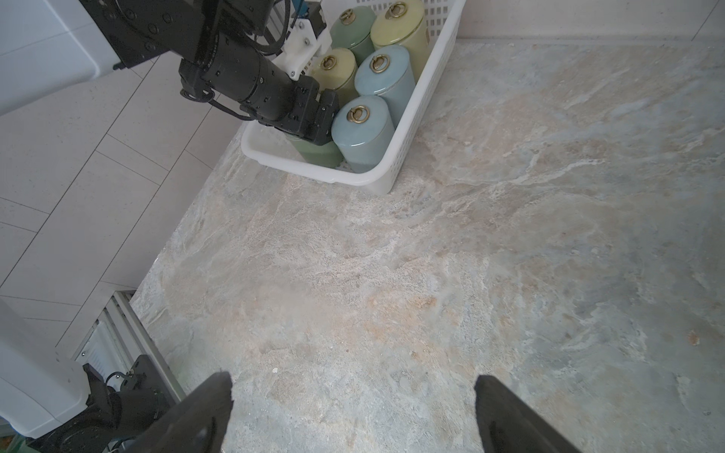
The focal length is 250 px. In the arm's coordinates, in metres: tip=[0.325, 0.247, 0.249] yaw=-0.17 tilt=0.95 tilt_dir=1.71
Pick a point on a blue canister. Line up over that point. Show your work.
Blue canister: at (363, 129)
Going straight down, the gripper lands at: (434, 369)
Gap right in the picture ≈ -0.044 m
Gap up in the picture ≈ 0.263 m
Picture right, in the arm's axes = (cos(yaw), sin(yaw)) = (cos(-0.17), sin(-0.17)) = (0.986, -0.169)
Picture up, in the arm's axes = (-sin(yaw), cos(yaw)) = (0.169, 0.986)
Move = gap right × picture right + gap up × picture up = -0.044 × (0.986, -0.169) + 0.263 × (0.169, 0.986) = (0.001, 0.267) m
New position = tip + move = (0.325, 0.247) + (0.001, 0.267) = (0.326, 0.514) m
Length of the move = √(0.001² + 0.267²) = 0.267 m
Lined up before the move (within 0.02 m)? 0.267 ≥ 0.02, so no
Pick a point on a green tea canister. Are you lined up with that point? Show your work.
Green tea canister: at (321, 153)
Going straight down, the gripper lands at: (434, 369)
Gap right in the picture ≈ -0.129 m
Gap up in the picture ≈ 0.286 m
Picture right, in the arm's axes = (cos(yaw), sin(yaw)) = (cos(-0.17), sin(-0.17)) = (0.986, -0.169)
Picture up, in the arm's axes = (-sin(yaw), cos(yaw)) = (0.169, 0.986)
Move = gap right × picture right + gap up × picture up = -0.129 × (0.986, -0.169) + 0.286 × (0.169, 0.986) = (-0.079, 0.304) m
New position = tip + move = (0.325, 0.247) + (-0.079, 0.304) = (0.246, 0.551) m
Length of the move = √((-0.079)² + 0.304²) = 0.314 m
Lined up (within 0.02 m)? 0.314 ≥ 0.02, so no
